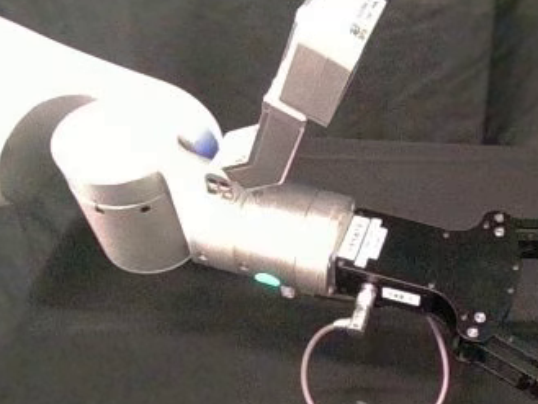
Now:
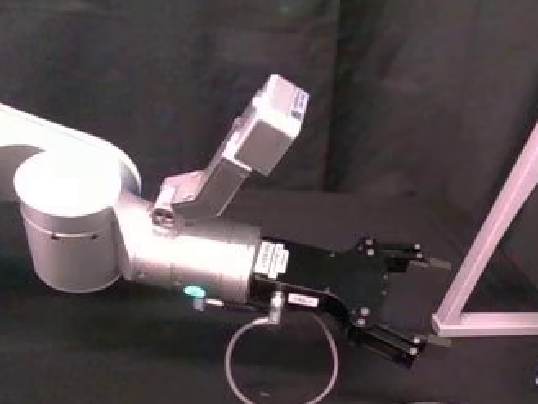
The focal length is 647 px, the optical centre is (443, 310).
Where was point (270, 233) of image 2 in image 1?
[411, 193]
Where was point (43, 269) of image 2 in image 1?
[104, 244]
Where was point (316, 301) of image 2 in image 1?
[417, 299]
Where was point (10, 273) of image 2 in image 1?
hidden
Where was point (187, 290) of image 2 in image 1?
[258, 277]
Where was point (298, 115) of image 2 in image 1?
[362, 31]
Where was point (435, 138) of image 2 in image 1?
out of view
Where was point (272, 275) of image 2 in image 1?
[360, 262]
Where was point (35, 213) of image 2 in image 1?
[74, 180]
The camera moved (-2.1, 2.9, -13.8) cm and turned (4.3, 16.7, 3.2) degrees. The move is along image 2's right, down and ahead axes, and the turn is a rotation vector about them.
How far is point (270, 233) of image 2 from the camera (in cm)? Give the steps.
Same point in image 1: (411, 193)
Lens distortion: small
Without the rotation = (411, 193) rotated by (-4.3, -16.7, -3.2) degrees = (209, 245)
Parallax in x = 209 - 270 = -61 px
Pixels from centre = 209 - 443 = -234 px
Depth = (focal length · move right - pixels from centre · move ahead) / parallax = (647 · (-2.1) - (-234) · (-13.8)) / (-61) = (-1358.7 - 3229.2) / (-61) = -4587.9 / (-61) = 75.2 cm
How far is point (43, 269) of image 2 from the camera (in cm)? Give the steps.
Same point in image 1: (104, 244)
Lens distortion: small
Without the rotation = (104, 244) rotated by (-4.3, -16.7, -3.2) degrees = (-190, 313)
Parallax in x = -190 - 43 = -233 px
Pixels from centre = -190 - 443 = -633 px
Depth = (focal length · move right - pixels from centre · move ahead) / parallax = (647 · (-2.1) - (-633) · (-13.8)) / (-233) = (-1358.7 - 8735.4) / (-233) = -10094.1 / (-233) = 43.3 cm
